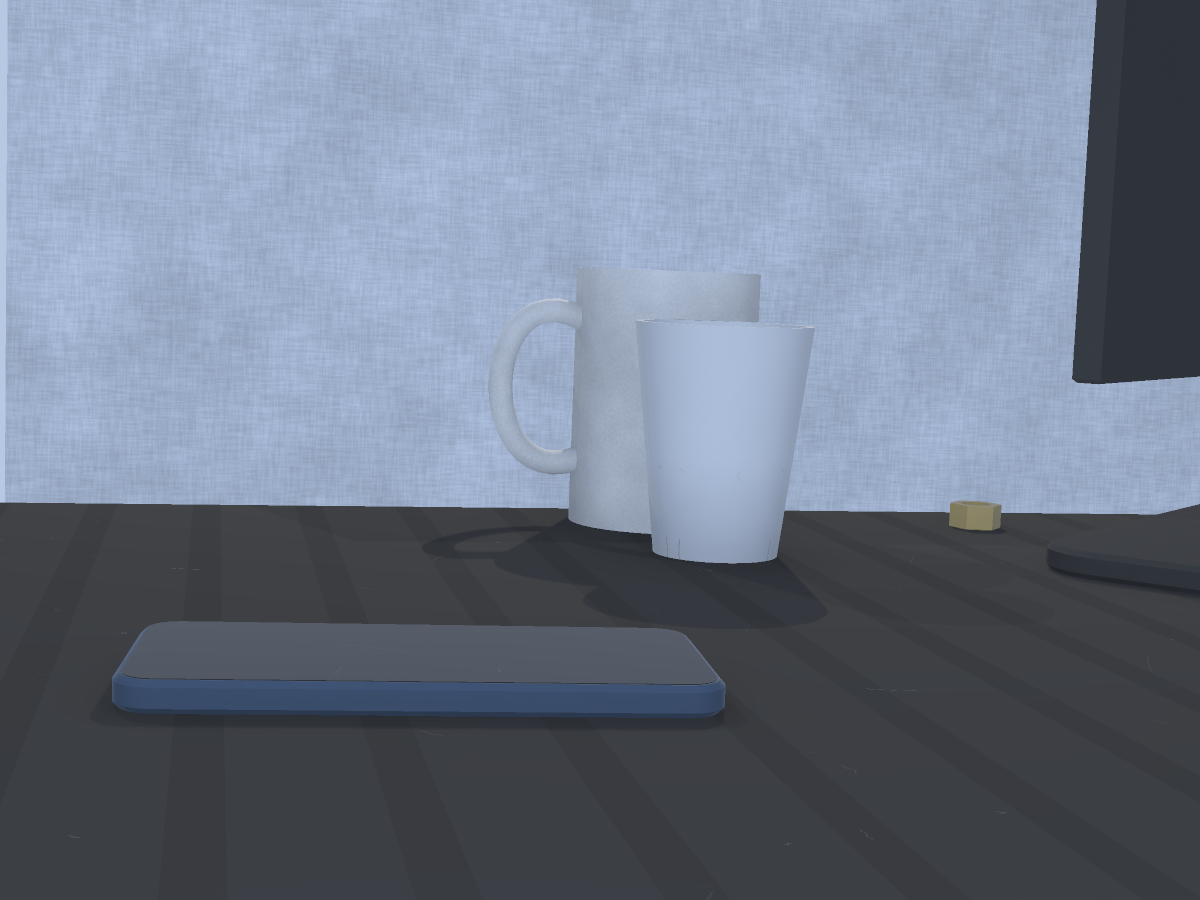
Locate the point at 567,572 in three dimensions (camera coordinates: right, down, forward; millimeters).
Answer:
(-11, 43, 632)

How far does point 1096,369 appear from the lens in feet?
1.582

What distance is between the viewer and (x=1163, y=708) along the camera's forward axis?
1.518 feet

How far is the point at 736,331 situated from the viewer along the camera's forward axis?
25.44 inches

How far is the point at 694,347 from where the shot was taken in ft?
2.132

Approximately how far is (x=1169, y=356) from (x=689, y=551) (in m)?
0.205

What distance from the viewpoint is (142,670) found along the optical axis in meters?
0.425

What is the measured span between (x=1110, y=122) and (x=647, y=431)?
24.3 cm

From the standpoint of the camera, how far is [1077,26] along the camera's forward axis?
1183 millimetres

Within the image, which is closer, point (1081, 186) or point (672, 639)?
point (672, 639)

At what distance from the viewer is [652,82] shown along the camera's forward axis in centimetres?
112.9

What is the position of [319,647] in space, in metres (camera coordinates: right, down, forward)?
(-0.071, 0.050, 0.458)

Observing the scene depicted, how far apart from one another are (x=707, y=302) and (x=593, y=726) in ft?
1.076

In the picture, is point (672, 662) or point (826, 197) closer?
point (672, 662)

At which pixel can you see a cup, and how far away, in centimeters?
[720,433], 65.4 centimeters

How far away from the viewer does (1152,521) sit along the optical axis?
29.61 inches

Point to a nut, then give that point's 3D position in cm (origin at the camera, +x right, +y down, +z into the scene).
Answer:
[975,515], at (16.1, 2.8, 77.7)

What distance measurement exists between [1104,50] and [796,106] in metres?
0.683

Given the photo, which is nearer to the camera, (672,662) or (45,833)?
(45,833)
